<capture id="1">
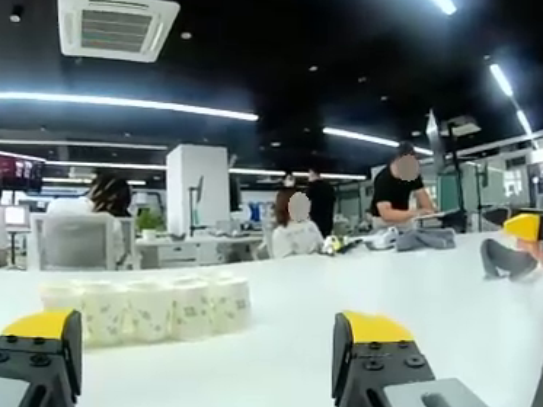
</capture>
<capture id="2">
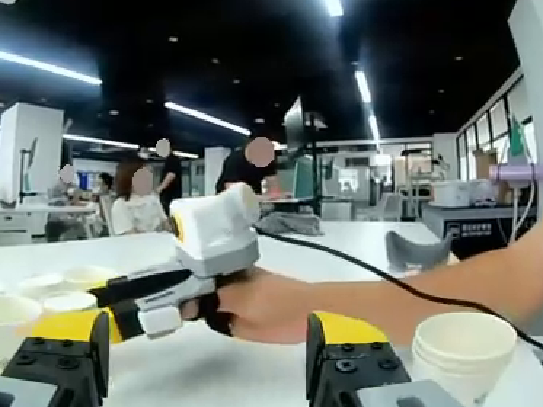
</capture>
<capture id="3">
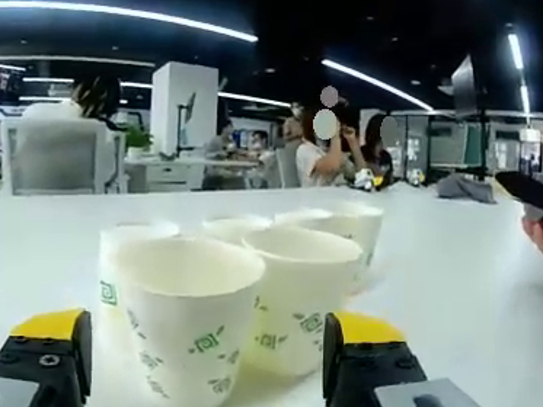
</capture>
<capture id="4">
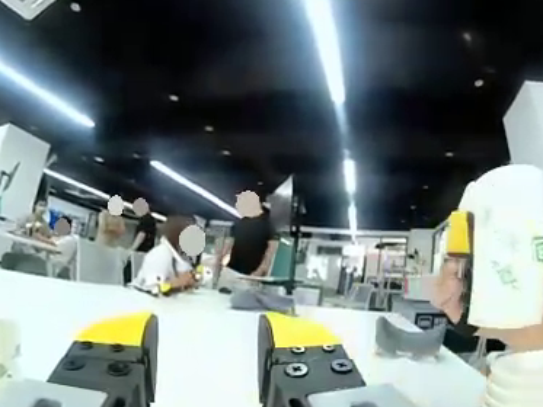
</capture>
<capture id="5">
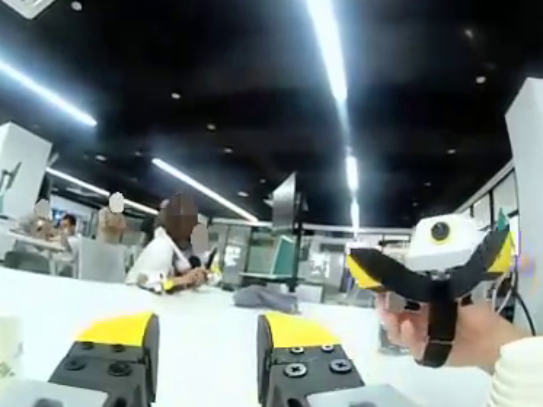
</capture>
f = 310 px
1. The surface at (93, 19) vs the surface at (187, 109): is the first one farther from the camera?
No.
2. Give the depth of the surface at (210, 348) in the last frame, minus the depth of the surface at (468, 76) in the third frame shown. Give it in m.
-1.0 m.
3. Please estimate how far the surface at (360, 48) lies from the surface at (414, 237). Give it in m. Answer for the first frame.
2.5 m.
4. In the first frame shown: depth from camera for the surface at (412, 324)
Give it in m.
0.4 m.
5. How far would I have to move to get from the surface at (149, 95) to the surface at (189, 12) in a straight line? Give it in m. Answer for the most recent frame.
1.4 m.
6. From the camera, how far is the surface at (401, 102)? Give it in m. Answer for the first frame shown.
4.3 m.
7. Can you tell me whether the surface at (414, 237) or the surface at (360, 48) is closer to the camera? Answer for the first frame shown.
The surface at (414, 237).
